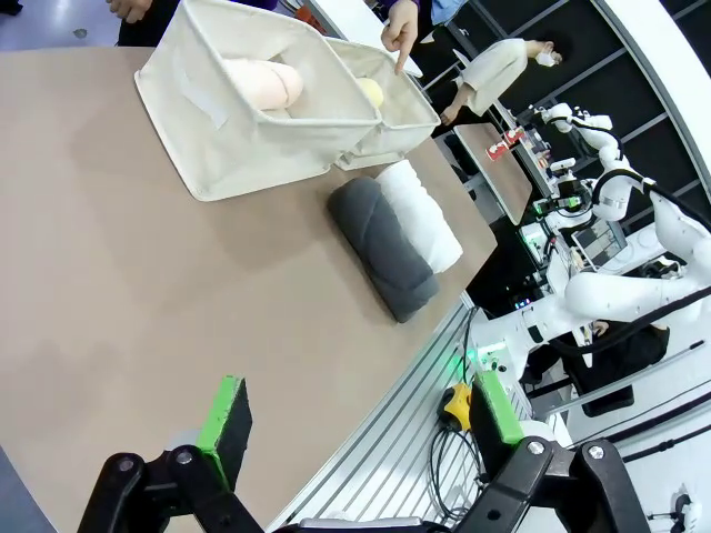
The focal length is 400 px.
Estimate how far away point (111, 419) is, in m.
0.269
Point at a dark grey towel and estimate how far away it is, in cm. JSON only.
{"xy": [386, 248], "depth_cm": 56.5}
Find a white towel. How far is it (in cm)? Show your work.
Pixel: (422, 214)
Endpoints: (386, 167), (451, 264)
Size in the image = √((451 - 386)² + (264 - 167)²) = 117 px
True size ≈ 20.5 cm
Depth = focal length · true size / size in the image = 400 · 20.5 / 117 = 70.1 cm
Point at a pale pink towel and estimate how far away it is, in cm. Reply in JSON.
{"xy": [264, 83], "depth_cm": 52.2}
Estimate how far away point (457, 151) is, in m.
2.488
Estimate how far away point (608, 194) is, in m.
0.980
